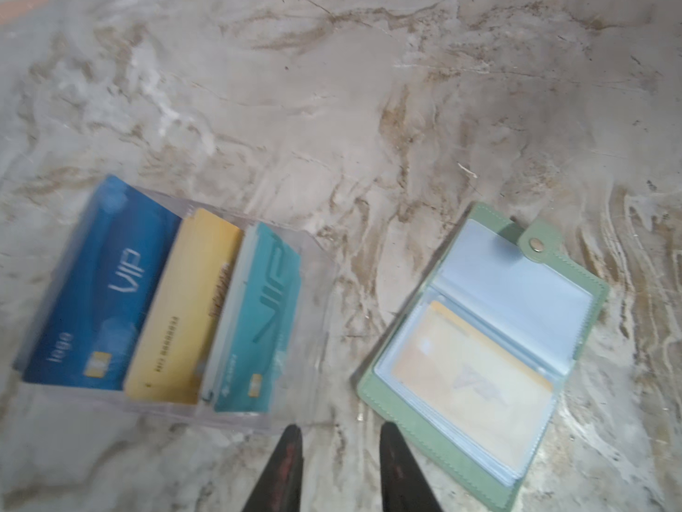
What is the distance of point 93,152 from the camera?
0.835 feet

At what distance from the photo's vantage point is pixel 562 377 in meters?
0.20

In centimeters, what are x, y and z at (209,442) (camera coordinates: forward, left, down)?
(18.4, 7.9, 10.4)

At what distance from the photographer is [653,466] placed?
185 millimetres

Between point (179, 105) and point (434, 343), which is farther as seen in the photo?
point (179, 105)

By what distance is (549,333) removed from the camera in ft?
0.66

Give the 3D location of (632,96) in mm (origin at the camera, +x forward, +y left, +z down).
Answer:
(283, -257, -131)

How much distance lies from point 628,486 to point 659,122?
0.27 metres

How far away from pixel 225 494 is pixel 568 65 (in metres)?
0.42

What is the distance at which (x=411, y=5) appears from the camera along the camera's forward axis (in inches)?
12.57

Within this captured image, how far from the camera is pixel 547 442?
0.619ft

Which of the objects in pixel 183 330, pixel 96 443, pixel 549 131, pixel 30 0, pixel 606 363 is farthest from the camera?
pixel 30 0

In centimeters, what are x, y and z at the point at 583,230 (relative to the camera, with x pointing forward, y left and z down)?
(23.7, -18.1, -1.7)

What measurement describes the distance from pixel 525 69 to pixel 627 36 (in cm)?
11.4

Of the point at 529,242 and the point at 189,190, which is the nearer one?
the point at 529,242

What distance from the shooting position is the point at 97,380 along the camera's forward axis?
0.476 ft

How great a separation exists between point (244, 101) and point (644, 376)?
0.35 meters

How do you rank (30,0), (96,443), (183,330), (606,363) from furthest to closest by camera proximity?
(30,0) > (606,363) > (96,443) > (183,330)

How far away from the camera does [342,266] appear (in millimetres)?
224

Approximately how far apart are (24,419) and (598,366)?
363 mm

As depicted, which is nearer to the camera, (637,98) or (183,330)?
(183,330)

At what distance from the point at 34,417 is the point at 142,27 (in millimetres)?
316

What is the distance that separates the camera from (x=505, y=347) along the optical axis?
0.20m
